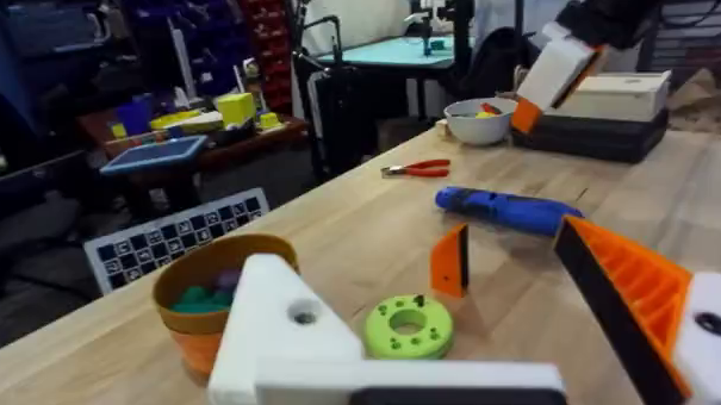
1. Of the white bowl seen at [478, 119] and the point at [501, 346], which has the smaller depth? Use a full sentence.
Between the white bowl seen at [478, 119] and the point at [501, 346], the lens is nearest to the point at [501, 346].
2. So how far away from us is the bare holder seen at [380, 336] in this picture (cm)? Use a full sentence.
The bare holder seen at [380, 336] lies at roughly 42cm from the camera.
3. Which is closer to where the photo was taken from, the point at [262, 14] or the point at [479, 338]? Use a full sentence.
From the camera's viewpoint, the closer of the point at [262, 14] and the point at [479, 338] is the point at [479, 338].
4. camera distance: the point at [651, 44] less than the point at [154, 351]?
no
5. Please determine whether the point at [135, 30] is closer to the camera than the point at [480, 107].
no
